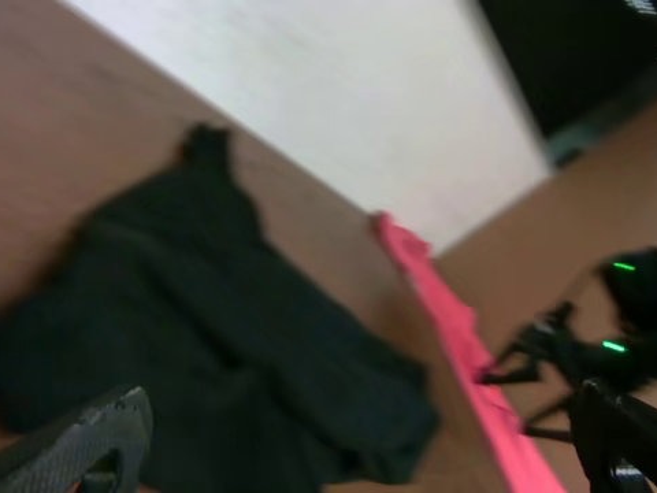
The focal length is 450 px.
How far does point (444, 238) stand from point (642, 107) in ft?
1.745

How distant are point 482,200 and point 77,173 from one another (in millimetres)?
866

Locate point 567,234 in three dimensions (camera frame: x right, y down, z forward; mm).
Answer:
(536, -26, 956)

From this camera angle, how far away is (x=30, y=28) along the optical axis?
1.352 ft

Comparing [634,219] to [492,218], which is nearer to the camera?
[634,219]

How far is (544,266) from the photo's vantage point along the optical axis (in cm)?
96.7

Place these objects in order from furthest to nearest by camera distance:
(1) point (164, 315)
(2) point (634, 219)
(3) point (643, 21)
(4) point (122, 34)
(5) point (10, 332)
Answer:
(2) point (634, 219) > (3) point (643, 21) > (4) point (122, 34) > (1) point (164, 315) > (5) point (10, 332)

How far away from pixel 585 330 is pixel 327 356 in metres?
0.689

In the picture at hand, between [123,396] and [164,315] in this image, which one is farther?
[164,315]

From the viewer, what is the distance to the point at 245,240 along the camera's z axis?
17.58 inches

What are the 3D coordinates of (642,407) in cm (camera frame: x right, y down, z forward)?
(5.7, 2.9, 7.6)

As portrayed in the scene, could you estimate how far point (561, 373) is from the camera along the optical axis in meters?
0.413

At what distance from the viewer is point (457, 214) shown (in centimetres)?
103.0

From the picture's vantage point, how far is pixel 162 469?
250 millimetres

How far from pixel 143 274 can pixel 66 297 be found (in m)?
0.059

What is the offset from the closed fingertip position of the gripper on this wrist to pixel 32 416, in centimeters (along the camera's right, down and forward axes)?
(-14.5, 4.6, 12.3)

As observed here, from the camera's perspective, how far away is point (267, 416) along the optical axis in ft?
1.092

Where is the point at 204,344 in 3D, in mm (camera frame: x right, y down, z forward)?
(-89, 71, 330)

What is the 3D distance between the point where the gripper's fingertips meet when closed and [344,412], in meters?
0.315

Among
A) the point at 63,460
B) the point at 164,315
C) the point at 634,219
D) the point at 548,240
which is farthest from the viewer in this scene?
the point at 548,240

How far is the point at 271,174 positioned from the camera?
64.6 cm

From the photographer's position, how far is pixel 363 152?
788 mm

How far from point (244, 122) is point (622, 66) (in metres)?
0.744

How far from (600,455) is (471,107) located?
0.793 metres

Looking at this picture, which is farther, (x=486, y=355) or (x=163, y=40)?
(x=486, y=355)

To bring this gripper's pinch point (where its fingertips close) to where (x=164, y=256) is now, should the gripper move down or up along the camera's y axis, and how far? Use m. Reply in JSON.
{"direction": "up", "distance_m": 0.026}

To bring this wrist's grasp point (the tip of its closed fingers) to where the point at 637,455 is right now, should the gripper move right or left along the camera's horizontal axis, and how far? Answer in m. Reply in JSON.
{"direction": "right", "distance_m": 0.045}
